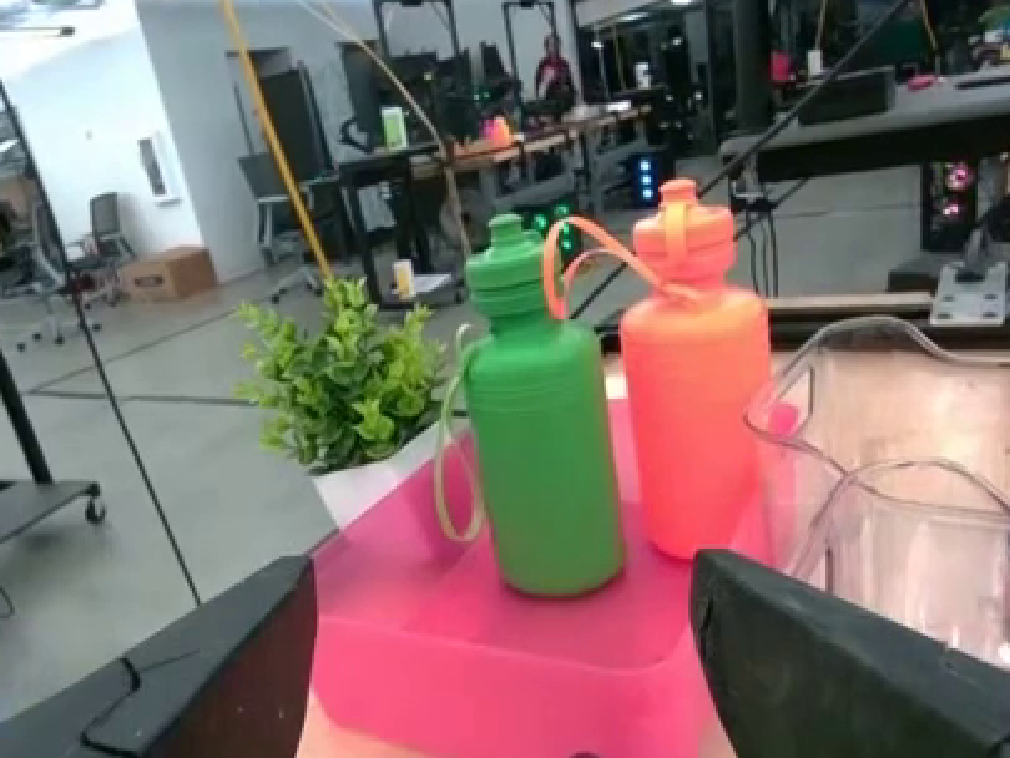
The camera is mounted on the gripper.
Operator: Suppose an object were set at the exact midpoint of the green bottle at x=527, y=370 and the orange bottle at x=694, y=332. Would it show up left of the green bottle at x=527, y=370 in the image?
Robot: no
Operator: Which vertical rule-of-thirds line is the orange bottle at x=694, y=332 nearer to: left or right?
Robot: right
